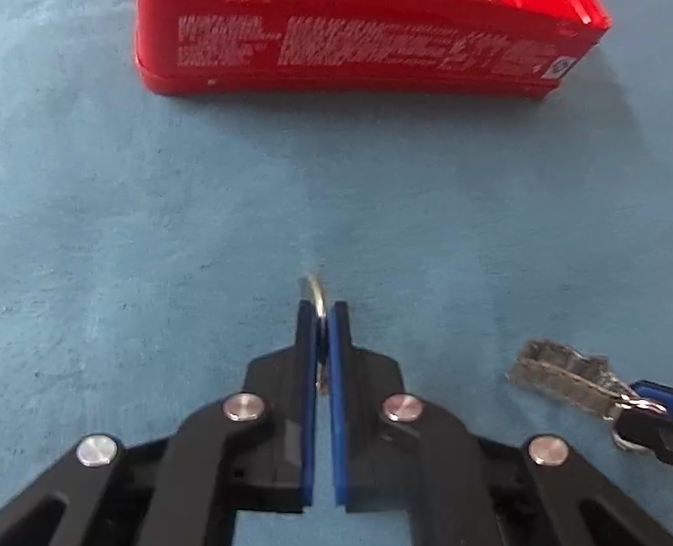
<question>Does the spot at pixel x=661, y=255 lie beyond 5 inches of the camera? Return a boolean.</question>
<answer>true</answer>
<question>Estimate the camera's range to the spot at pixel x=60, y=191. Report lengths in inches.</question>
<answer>6.6</answer>
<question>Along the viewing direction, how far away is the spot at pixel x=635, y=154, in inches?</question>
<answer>11.2</answer>
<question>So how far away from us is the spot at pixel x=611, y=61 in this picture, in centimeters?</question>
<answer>31.7</answer>
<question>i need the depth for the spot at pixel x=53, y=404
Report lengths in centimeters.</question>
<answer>14.5</answer>
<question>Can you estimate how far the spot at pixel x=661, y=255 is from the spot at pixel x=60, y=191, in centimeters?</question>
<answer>34.6</answer>
